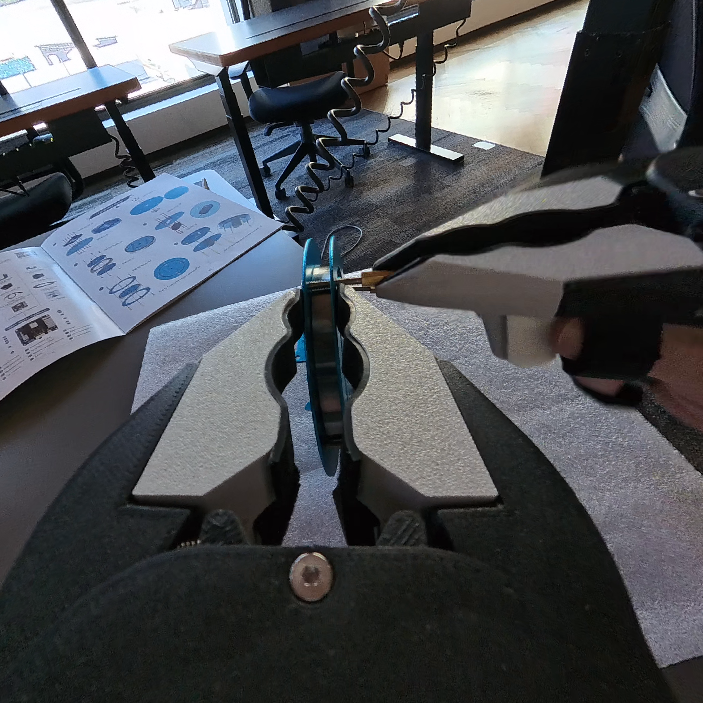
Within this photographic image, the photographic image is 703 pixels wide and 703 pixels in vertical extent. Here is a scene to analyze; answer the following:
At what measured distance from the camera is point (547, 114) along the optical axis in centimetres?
216.1

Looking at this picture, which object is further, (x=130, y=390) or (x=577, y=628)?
(x=130, y=390)

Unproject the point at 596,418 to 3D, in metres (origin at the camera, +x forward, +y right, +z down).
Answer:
(0.219, 0.136, 0.036)

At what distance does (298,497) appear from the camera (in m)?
0.21

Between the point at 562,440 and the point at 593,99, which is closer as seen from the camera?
the point at 562,440

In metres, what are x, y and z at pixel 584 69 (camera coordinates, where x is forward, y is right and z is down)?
(0.414, 0.264, -0.325)

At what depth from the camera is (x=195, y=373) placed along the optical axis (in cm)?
8.9

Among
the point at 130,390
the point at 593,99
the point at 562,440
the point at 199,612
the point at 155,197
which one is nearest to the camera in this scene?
the point at 199,612

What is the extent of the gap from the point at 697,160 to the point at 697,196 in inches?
1.20

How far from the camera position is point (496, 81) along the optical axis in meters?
2.66

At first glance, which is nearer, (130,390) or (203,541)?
(203,541)

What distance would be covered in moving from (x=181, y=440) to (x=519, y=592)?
0.205ft

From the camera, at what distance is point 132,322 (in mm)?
328

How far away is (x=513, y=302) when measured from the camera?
0.13m

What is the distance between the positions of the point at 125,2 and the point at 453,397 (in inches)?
144.25

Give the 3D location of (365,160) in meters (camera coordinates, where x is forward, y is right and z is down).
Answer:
(2.130, 0.076, -1.173)

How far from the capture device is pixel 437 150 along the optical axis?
2001 millimetres

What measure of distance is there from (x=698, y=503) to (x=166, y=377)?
32.3 centimetres

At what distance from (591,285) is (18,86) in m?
3.64

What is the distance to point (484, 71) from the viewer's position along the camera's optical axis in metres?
2.86

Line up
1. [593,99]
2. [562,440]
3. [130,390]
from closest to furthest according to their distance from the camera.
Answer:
[562,440], [130,390], [593,99]

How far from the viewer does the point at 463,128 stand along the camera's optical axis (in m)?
2.21

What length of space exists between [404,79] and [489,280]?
12.353 ft
